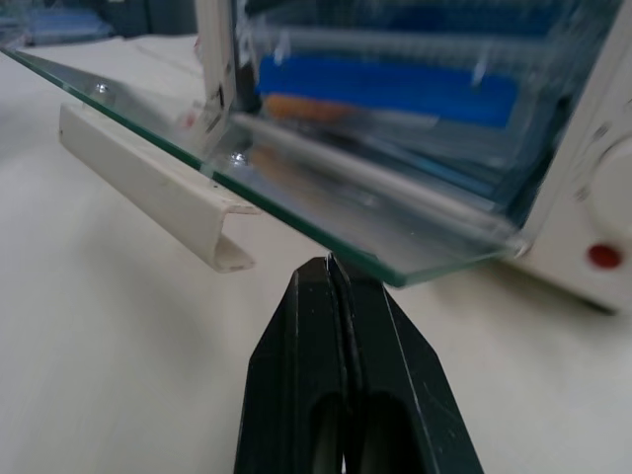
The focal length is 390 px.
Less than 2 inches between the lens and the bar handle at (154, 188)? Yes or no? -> No
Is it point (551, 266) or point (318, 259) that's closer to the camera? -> Pretty sure it's point (318, 259).
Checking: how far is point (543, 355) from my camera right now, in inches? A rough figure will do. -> Around 6 inches.
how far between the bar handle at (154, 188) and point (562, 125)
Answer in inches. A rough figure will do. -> Somewhere around 7 inches.
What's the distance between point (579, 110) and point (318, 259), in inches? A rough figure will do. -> Best guess: 6 inches.
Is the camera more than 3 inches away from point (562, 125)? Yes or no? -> Yes
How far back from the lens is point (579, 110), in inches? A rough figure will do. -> The camera is 6 inches from point (579, 110).
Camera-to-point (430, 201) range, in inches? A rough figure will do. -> 8 inches from the camera.
